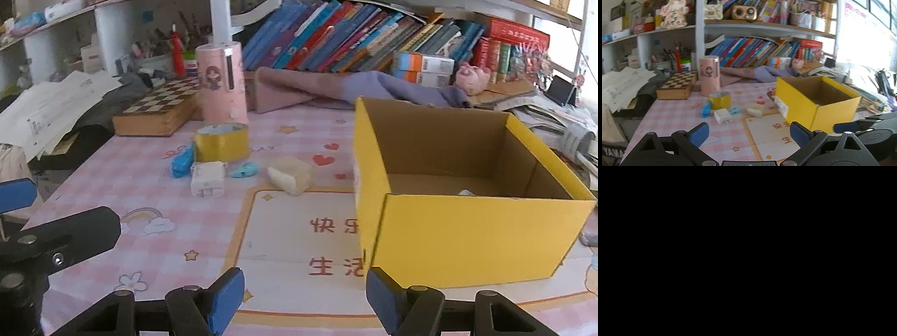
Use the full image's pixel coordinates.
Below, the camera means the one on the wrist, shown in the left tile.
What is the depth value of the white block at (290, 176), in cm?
41.6 cm.
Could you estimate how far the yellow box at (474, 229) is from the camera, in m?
0.245 m.
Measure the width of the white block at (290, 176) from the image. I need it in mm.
66 mm.
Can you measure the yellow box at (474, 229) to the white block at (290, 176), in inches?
9.7 in.
